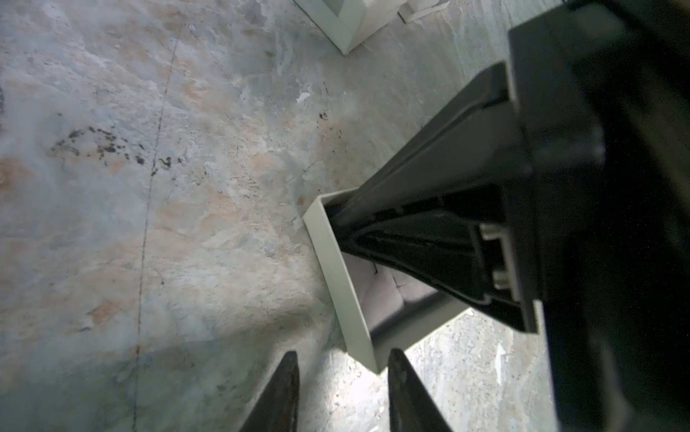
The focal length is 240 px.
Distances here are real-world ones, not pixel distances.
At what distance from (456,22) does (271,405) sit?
0.337 meters

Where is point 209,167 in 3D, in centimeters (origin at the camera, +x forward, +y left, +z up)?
(12.2, 6.6, 2.5)

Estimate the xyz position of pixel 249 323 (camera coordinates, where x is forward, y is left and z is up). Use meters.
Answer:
(0.110, 0.041, -0.044)

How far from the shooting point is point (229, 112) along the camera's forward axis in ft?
0.438

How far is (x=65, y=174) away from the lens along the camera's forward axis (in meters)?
0.100

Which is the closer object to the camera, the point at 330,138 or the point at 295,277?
the point at 295,277

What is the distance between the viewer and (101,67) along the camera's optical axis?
0.115m

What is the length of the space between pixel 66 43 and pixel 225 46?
0.069 metres

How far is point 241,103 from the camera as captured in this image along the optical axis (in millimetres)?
138

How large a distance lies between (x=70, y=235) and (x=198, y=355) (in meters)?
0.067

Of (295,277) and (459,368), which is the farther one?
(459,368)

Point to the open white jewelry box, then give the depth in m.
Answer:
(338, 272), 0.112 m

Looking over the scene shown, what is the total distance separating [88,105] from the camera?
4.31 inches

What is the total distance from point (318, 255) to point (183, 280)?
61 millimetres

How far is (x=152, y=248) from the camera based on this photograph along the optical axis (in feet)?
0.341

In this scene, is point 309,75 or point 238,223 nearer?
point 238,223

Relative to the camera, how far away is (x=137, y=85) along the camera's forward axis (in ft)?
0.392

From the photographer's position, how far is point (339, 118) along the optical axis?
0.161m
